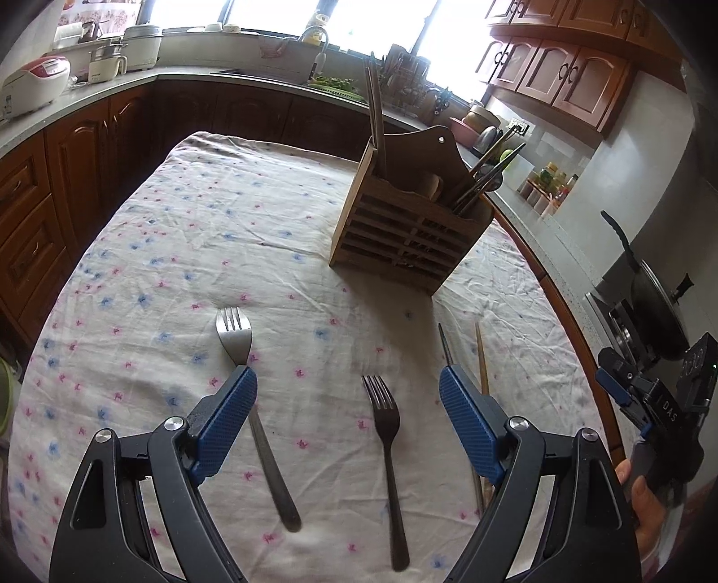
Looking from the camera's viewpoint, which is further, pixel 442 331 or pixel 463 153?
pixel 463 153

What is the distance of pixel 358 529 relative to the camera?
143 mm

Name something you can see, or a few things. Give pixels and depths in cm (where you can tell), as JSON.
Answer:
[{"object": "rice cooker", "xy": [33, 85]}, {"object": "silver fork", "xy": [265, 451], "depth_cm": 16.5}, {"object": "slatted wooden utensil holder", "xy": [402, 233], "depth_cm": 28.3}, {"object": "darker fork", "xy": [388, 439], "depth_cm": 20.0}, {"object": "pan", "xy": [650, 309]}, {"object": "flowered tablecloth", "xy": [179, 251], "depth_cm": 24.9}]

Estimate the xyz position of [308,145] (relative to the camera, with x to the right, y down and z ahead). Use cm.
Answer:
(-17.3, -71.0, 117.9)

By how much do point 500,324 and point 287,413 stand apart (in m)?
0.327

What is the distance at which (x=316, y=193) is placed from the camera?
0.419 meters

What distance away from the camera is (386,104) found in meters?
1.339

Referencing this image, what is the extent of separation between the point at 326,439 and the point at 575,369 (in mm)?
473

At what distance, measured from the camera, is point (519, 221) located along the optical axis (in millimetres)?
653

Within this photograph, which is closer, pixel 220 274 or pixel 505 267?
pixel 220 274

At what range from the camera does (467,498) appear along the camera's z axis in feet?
0.589

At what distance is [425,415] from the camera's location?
0.749 ft

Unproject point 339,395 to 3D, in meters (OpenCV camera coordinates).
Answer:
(-0.005, 0.082, 0.215)

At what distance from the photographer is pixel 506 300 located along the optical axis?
1.374 feet

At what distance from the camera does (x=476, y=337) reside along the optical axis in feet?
1.070

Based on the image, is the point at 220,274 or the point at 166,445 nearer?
the point at 166,445

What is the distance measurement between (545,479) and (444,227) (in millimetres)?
327

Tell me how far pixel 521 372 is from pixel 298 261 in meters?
0.326
